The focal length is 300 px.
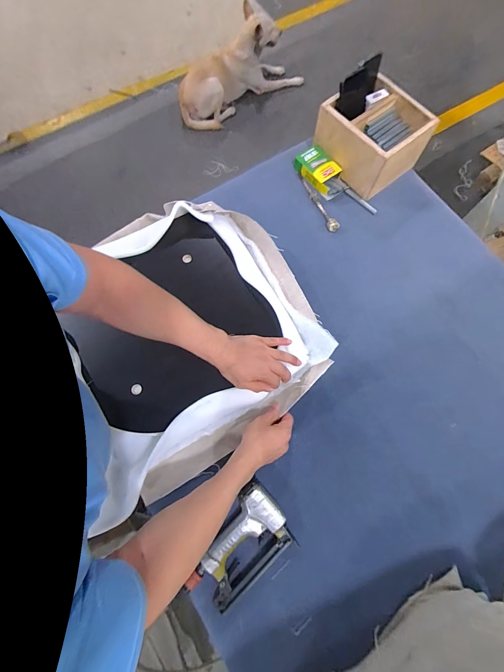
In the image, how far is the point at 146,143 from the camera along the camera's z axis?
1886mm

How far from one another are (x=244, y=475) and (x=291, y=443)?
0.166 meters

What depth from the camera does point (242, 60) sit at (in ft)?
5.955

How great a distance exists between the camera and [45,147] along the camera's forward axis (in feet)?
5.885

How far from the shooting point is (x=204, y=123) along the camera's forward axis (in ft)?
6.238

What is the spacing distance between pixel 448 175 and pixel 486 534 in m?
1.949

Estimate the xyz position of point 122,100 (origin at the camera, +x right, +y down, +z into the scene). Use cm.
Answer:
(-85.9, -156.1, 199.3)

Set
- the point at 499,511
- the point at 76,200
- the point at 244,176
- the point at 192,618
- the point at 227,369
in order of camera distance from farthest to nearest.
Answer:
1. the point at 76,200
2. the point at 192,618
3. the point at 244,176
4. the point at 499,511
5. the point at 227,369

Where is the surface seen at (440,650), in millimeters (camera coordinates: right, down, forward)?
(285, 474, 454)

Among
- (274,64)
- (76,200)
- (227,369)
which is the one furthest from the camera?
(274,64)

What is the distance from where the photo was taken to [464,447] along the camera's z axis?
64.1cm

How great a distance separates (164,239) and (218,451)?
48.5 cm

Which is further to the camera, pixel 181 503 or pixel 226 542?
pixel 226 542

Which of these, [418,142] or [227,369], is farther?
[418,142]

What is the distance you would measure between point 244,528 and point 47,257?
0.554m

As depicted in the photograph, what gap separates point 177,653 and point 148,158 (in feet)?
7.631

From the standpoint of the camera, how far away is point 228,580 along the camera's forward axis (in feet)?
1.806

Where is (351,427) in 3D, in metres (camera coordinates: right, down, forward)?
(0.214, 0.195, 0.641)

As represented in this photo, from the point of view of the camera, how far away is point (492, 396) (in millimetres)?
661

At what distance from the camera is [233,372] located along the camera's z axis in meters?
0.554

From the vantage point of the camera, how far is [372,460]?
62.7cm

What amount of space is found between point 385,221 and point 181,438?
2.391 feet

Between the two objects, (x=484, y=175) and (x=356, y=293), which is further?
(x=484, y=175)
